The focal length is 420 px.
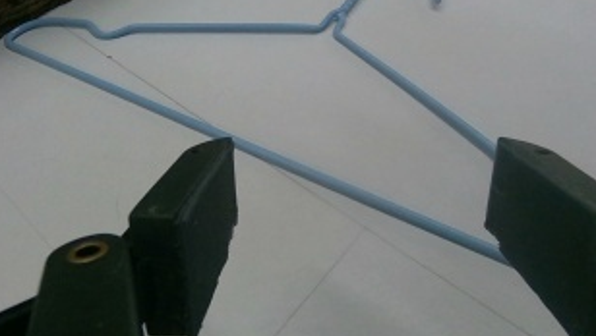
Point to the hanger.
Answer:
[341,18]

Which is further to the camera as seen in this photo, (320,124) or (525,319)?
(320,124)

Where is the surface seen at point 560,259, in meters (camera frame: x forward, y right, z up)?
(0.075, 0.048, -0.017)

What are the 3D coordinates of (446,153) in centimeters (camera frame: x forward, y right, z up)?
(20.0, 7.2, 0.7)

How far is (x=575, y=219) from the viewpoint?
0.232 feet

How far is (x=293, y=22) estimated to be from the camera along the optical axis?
27.6 centimetres

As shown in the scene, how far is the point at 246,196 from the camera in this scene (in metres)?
0.20

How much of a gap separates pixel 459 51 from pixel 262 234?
0.16 m

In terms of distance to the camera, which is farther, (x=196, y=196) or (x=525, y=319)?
(x=525, y=319)

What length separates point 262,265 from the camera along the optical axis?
178 mm

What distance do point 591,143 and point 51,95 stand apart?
0.30 m

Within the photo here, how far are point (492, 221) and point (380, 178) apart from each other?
95mm

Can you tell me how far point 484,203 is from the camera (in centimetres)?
18.2

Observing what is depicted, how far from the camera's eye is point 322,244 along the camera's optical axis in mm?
181

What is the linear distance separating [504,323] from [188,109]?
0.606 feet

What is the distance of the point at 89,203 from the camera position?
0.681ft

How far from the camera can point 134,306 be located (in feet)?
0.19

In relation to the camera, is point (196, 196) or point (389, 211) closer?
point (196, 196)
